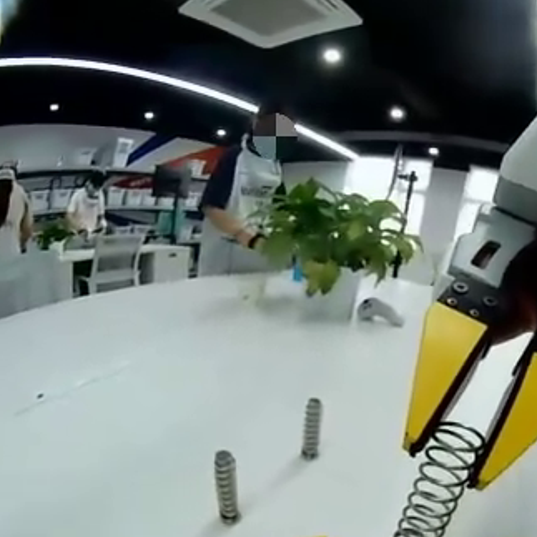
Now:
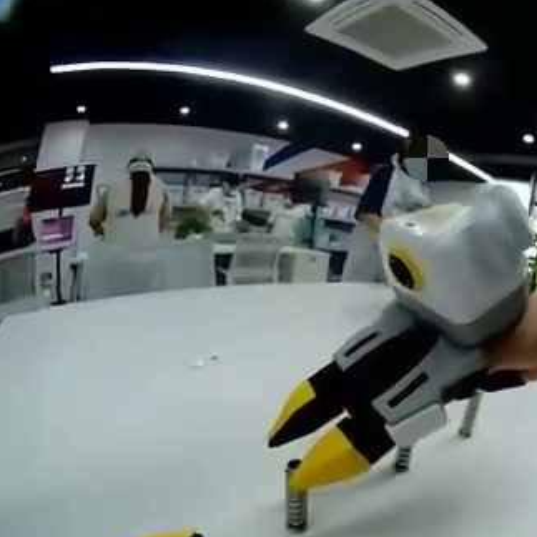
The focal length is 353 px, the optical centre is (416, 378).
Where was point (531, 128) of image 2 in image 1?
[399, 102]
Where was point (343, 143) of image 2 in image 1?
[208, 130]
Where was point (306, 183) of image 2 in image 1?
[166, 175]
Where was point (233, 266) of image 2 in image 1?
[94, 273]
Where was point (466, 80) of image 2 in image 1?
[336, 56]
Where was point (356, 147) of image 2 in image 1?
[221, 133]
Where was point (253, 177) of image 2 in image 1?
[116, 173]
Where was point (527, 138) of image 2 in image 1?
[395, 113]
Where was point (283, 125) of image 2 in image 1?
[149, 115]
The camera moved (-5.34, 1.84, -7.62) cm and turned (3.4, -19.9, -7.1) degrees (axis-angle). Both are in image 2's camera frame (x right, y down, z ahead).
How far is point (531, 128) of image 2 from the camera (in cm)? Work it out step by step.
In image 1: (399, 102)
Lens distortion: too large to triangulate
Estimated depth ≈ 347.7 cm
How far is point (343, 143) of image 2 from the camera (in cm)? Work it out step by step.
In image 1: (208, 130)
Lens distortion: too large to triangulate
Estimated depth ≈ 469.3 cm
